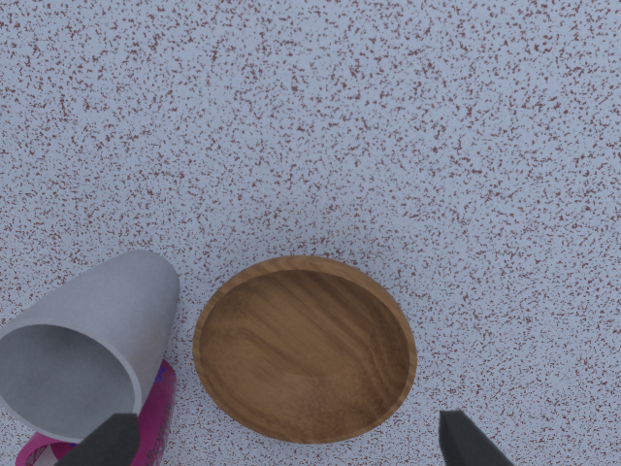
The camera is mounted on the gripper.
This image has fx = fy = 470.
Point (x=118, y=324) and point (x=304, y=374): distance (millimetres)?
118 millimeters
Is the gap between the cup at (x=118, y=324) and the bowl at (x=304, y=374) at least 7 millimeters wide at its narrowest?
yes
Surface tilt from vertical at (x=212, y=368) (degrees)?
15°
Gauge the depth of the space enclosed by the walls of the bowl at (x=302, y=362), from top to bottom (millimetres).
29 millimeters
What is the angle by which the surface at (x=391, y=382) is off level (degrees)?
68°
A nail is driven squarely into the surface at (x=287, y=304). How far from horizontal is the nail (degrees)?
90°
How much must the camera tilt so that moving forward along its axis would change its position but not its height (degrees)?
65°
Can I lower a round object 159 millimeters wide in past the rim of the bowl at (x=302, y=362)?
no
